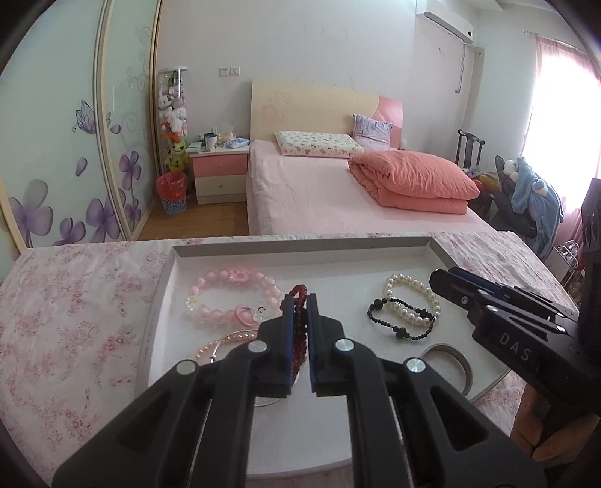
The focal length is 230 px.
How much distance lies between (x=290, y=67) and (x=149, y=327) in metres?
2.134

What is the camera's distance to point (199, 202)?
177.7cm

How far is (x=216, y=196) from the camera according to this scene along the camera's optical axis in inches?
69.88

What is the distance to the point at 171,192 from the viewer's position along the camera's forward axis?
1533 millimetres

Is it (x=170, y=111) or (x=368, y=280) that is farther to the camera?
(x=170, y=111)

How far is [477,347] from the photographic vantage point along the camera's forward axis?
0.582 ft

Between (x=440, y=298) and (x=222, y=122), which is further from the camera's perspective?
(x=222, y=122)

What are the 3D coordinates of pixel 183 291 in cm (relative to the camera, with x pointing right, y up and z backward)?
(-11.5, -4.7, -20.6)

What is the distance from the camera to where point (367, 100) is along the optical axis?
1.803m

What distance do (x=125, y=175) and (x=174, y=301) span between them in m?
1.527

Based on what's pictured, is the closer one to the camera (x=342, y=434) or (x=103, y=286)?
(x=342, y=434)

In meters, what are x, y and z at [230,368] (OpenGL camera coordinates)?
(-0.021, -0.037, -0.060)

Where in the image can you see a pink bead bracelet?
(233, 296)

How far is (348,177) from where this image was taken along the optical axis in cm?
136.6

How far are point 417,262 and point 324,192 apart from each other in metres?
0.923

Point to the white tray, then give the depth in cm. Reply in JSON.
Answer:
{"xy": [301, 249], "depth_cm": 25.3}

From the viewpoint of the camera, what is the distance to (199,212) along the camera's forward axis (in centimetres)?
170.2

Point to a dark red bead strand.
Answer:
(299, 330)

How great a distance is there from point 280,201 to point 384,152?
696 millimetres

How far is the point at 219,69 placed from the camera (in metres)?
1.433
